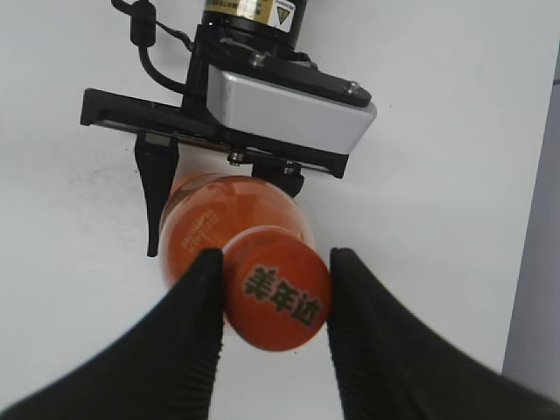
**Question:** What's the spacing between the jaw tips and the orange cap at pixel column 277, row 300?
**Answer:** The orange cap at pixel column 277, row 300 is 1.3 centimeters away.

